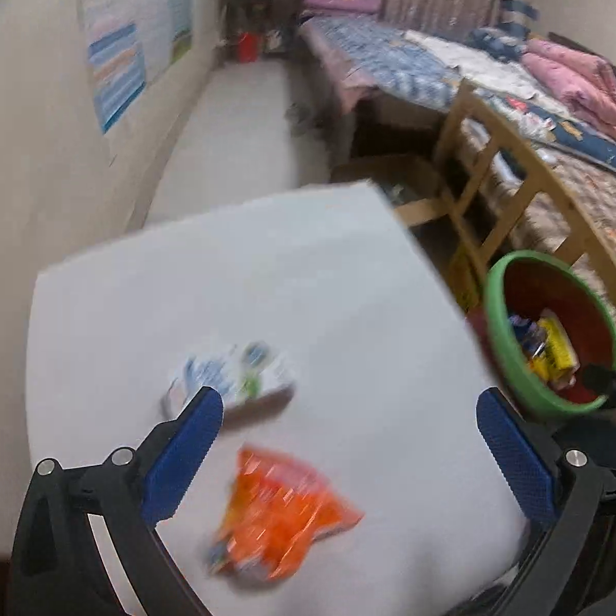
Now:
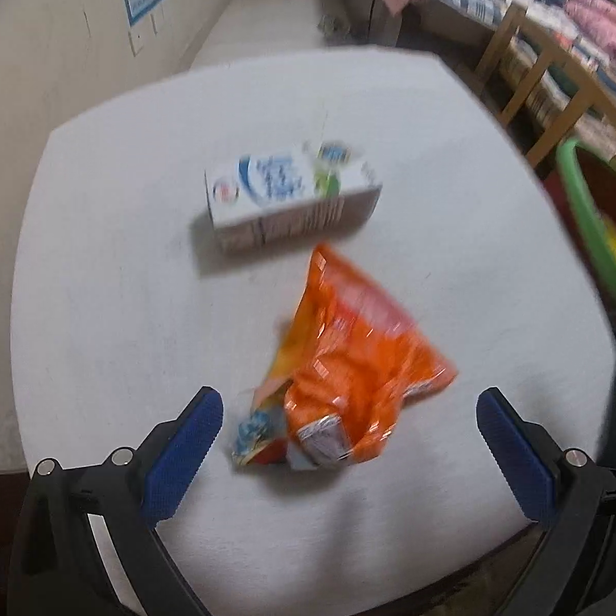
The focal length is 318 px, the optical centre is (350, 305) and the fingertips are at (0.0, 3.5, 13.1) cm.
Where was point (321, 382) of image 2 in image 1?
[250, 535]
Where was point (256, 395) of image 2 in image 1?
[215, 536]
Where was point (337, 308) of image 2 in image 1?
[261, 485]
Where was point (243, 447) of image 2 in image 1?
[212, 561]
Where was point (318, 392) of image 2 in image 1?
[248, 541]
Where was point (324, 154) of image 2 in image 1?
[250, 356]
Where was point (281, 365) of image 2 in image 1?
[230, 517]
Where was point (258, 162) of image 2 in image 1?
[200, 364]
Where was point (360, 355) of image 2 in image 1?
[279, 514]
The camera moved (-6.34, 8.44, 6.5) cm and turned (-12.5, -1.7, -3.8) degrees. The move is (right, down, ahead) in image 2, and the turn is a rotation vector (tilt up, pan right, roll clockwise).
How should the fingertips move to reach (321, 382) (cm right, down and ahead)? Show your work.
Same point in image 1: (250, 535)
Lens distortion: too large to triangulate
Estimated depth ≈ 14.6 cm
Right of the camera ≈ -1.4 cm
Down from the camera ≈ 3.7 cm
Offset = (right, down, depth) - fingertips = (-1.4, 3.7, 14.6) - (0.0, 3.5, 13.1) = (-1.4, 0.2, 1.5) cm
Would closing now pinch that exact spot? maybe
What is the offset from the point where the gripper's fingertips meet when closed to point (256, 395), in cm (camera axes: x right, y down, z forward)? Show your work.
Same point in image 1: (215, 536)
Lens distortion: too large to triangulate
Estimated depth ≈ 17.5 cm
Right of the camera ≈ -5.6 cm
Down from the camera ≈ 5.3 cm
Offset = (right, down, depth) - fingertips = (-5.6, 5.3, 17.5) - (0.0, 3.5, 13.1) = (-5.6, 1.8, 4.4) cm
Would closing now pinch that exact spot? no
